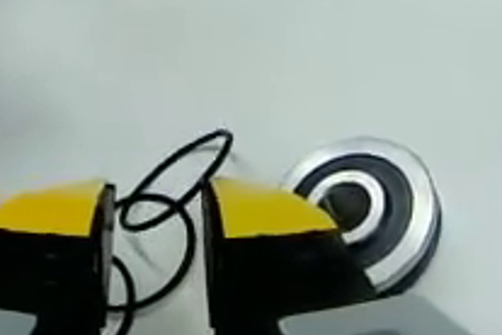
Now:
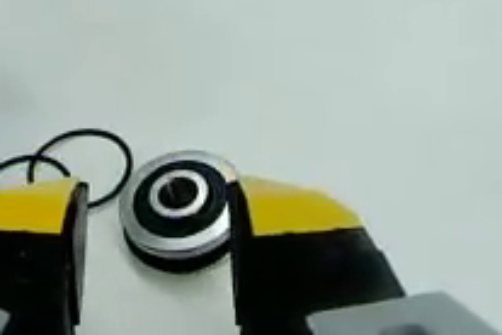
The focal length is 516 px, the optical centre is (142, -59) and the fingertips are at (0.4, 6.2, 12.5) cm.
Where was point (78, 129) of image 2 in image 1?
[181, 148]
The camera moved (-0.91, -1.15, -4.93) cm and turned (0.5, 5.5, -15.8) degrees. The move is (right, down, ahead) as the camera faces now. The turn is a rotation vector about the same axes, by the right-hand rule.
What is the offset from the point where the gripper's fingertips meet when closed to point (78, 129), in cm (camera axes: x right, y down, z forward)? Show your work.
Same point in image 1: (181, 148)
Lens distortion: significant, but it mostly cancels in the depth
With the camera's turn undone = (181, 148) rotated by (-0.5, -5.5, 15.8) degrees = (73, 150)
Shift in y = 150 - 129 = 21 px
Pixels from centre = 150 - (-59) = 209 px
Depth = (focal length * move down - pixels from centre * move ahead) / shift = (516 * (-1.15) - 209 * (-4.93)) / 21 = (-593.4 - (-1030.37)) / 21 = 436.97 / 21 = 20.8 cm
Right of the camera ~ -2.7 cm
Down from the camera ~ 8.0 cm
From the fingertips = (right, down, depth) - fingertips = (-2.7, 8.0, 20.8) - (0.4, 6.2, 12.5) = (-3.1, 1.8, 8.3) cm
Between the fingers? no
